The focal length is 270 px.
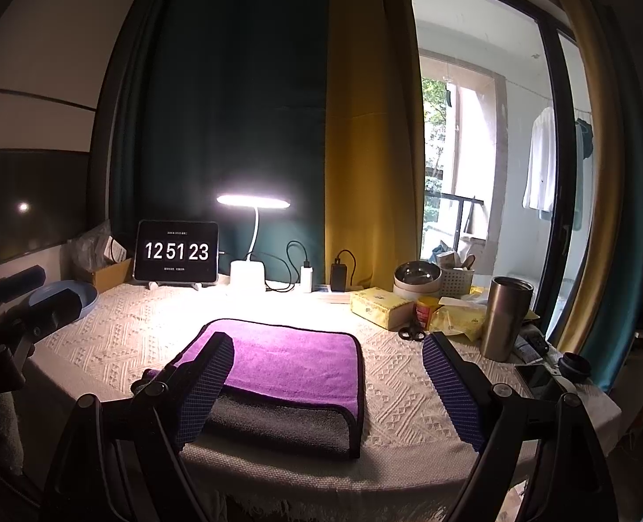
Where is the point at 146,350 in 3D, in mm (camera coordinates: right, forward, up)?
(-304, 381, -155)

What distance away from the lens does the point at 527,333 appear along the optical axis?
45.2cm

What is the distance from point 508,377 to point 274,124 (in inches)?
30.46

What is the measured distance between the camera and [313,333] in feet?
1.722

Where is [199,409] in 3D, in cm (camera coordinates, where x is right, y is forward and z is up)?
(-4.2, 7.7, -5.1)

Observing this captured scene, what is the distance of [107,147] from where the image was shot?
0.575 metres

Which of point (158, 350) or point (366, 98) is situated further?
point (366, 98)

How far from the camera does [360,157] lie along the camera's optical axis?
2.181 feet

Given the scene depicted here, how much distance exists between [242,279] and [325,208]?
0.965 ft

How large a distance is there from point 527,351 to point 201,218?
892 millimetres

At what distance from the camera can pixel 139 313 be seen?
49.5cm

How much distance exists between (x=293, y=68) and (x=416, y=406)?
801 millimetres

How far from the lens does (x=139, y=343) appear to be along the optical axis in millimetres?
394

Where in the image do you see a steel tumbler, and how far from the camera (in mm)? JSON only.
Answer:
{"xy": [506, 319], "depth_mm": 396}

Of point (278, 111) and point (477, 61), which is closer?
point (278, 111)

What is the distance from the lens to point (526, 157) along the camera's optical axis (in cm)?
175.8

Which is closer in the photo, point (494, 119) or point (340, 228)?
point (340, 228)

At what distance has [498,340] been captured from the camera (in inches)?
16.05
